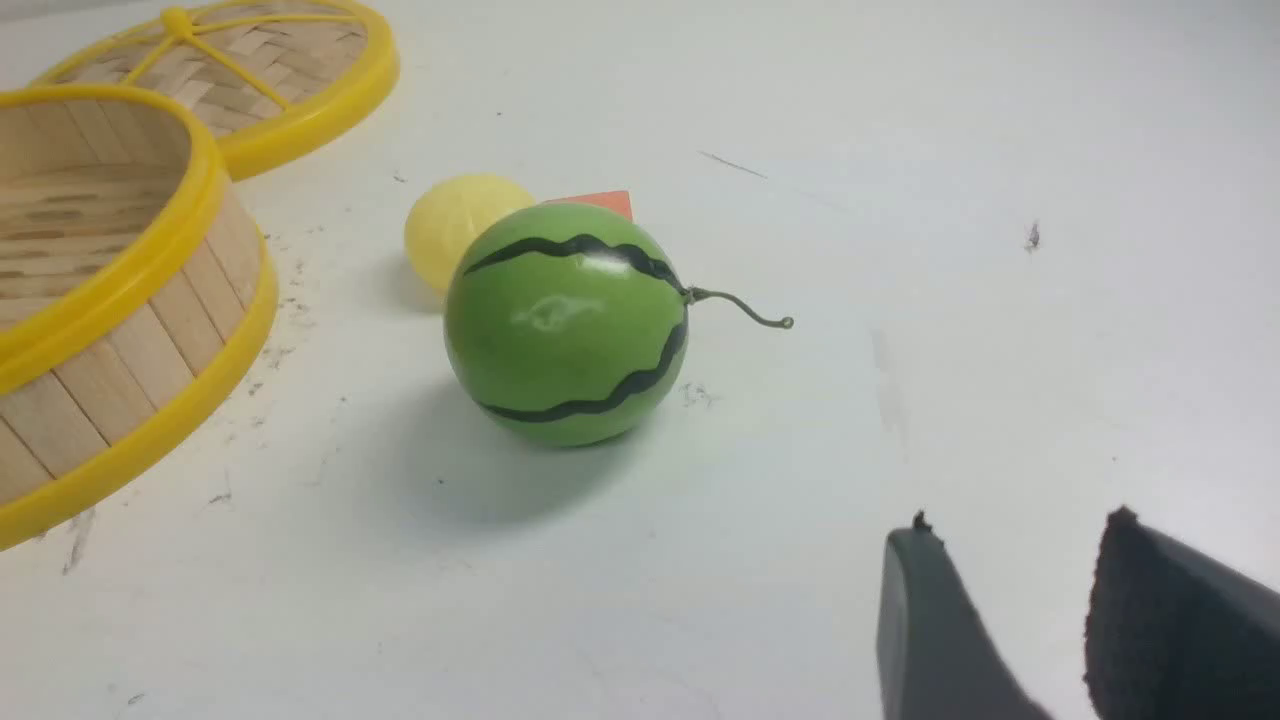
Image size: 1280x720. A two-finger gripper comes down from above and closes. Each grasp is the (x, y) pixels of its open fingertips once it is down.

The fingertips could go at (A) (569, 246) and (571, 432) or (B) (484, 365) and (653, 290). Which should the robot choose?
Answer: A

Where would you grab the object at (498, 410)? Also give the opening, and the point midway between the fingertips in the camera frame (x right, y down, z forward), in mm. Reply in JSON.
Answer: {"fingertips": [[423, 341], [711, 302]], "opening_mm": 89, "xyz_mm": [-28, -17, 277]}

